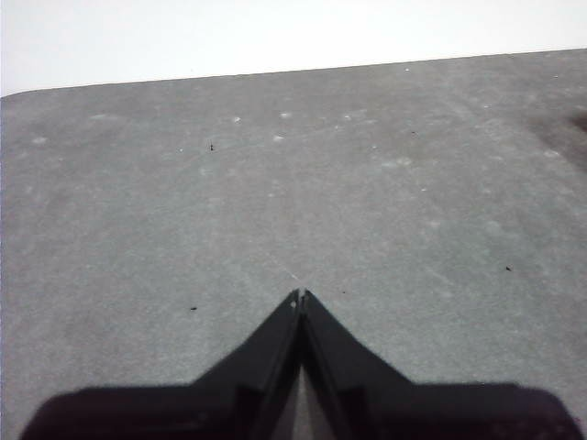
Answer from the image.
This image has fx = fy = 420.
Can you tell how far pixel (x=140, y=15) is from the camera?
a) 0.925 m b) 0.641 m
b)
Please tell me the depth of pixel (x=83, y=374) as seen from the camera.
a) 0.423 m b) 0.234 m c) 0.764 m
b)
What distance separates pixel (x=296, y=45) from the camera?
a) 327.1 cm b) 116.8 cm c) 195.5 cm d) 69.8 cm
d)
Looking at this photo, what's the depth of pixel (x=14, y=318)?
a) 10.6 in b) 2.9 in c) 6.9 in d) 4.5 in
a)
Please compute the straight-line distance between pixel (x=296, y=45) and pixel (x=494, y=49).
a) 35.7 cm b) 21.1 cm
a)
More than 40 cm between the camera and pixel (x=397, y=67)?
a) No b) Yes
b)
